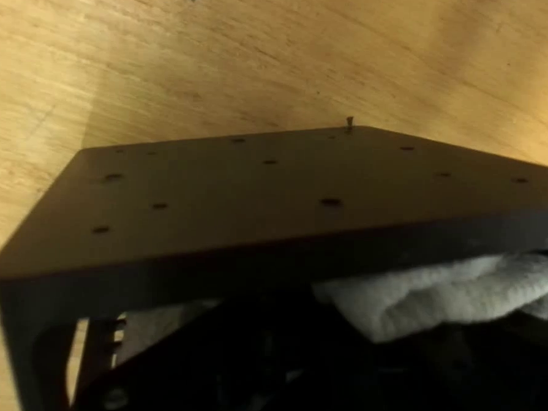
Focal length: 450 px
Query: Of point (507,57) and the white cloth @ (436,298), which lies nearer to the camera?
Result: The white cloth @ (436,298).
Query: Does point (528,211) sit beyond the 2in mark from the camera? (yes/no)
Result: yes
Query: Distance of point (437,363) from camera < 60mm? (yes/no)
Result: no
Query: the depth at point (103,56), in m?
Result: Point (103,56) sits about 0.186m away.
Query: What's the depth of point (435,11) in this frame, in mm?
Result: Looks like 222mm.
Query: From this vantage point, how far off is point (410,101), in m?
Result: 0.232m.
